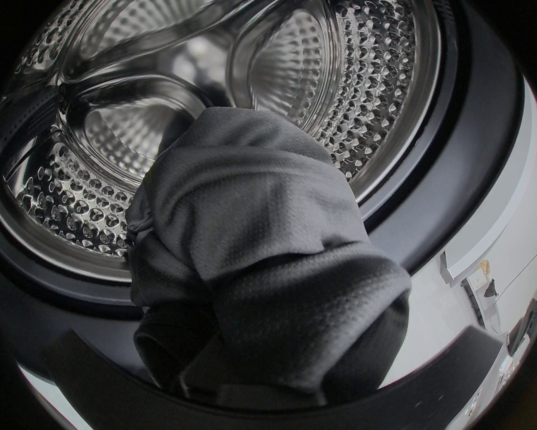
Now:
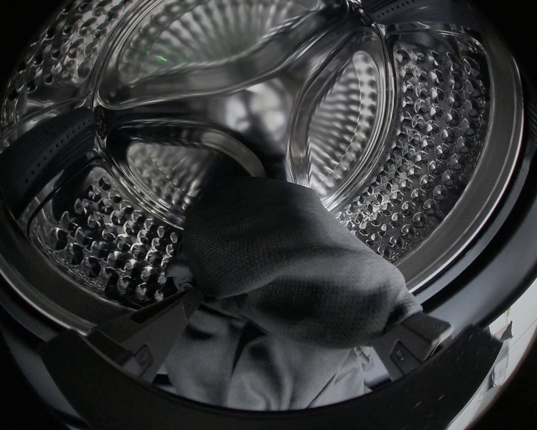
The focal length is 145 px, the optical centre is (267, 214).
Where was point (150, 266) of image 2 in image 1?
[109, 227]
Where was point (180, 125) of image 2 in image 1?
[133, 82]
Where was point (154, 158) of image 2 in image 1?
[110, 121]
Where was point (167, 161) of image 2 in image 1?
[121, 122]
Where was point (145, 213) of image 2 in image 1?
[103, 180]
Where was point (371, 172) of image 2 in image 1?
[323, 117]
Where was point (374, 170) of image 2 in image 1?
[326, 114]
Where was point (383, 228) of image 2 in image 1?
[340, 164]
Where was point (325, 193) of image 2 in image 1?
hidden
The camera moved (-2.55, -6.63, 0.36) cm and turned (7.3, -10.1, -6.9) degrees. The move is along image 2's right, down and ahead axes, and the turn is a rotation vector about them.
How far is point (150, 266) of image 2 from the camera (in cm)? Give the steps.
Same point in image 1: (109, 227)
Lens distortion: too large to triangulate
Estimated depth ≈ 17.8 cm
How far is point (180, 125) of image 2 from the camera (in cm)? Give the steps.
Same point in image 1: (133, 82)
Lens distortion: too large to triangulate
Estimated depth ≈ 14.8 cm
